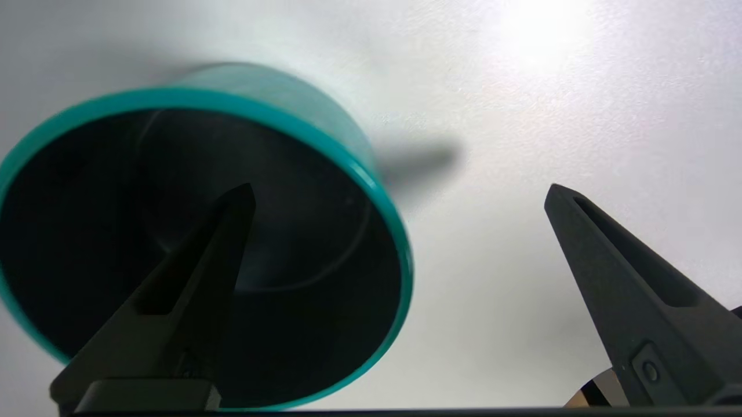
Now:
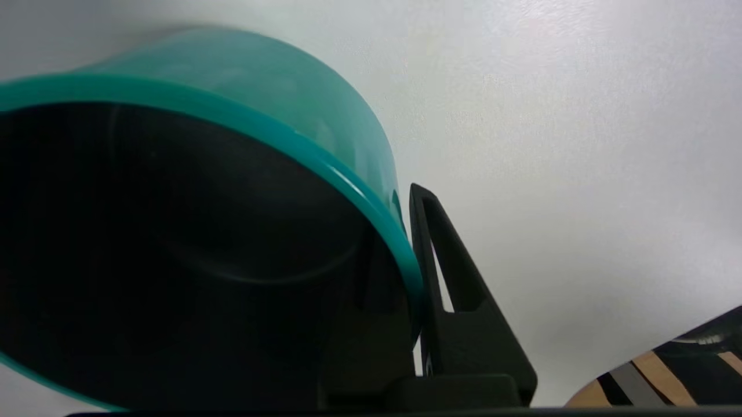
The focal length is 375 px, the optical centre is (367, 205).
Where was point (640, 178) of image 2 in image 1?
[660, 173]
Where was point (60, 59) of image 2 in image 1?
[124, 19]
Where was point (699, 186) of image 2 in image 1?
[714, 184]
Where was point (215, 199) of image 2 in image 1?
[258, 167]
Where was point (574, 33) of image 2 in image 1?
[611, 27]
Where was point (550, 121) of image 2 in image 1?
[581, 112]
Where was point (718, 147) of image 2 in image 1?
[735, 147]
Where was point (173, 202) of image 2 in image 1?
[217, 167]
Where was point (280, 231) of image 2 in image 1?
[317, 202]
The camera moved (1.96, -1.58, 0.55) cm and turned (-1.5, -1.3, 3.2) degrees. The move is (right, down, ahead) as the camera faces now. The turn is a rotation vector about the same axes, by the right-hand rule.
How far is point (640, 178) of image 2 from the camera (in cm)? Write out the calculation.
Same point in image 1: (660, 173)
Lens distortion: small
Corrected for the turn = (660, 173) rotated by (1.5, 1.3, -3.2) degrees = (672, 145)
Parallax in y = 145 - 178 = -33 px
Pixels from centre = 145 - 205 = -60 px
Depth = (focal length * move down - pixels from centre * move ahead) / parallax = (375 * (-1.58) - (-60) * 0.55) / (-33) = (-592.5 - (-33)) / (-33) = -559.5 / (-33) = 17.0 cm
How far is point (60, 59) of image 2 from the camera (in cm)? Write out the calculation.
Same point in image 1: (124, 19)
Lens distortion: small
Corrected for the turn = (124, 19) rotated by (1.5, 1.3, -3.2) degrees = (123, 23)
Parallax in x = 123 - 60 = 63 px
Pixels from centre = 123 - 367 = -244 px
Depth = (focal length * move right - pixels from centre * move ahead) / parallax = (375 * 1.96 - (-244) * 0.55) / 63 = (735 - (-134.2)) / 63 = 869.2 / 63 = 13.8 cm
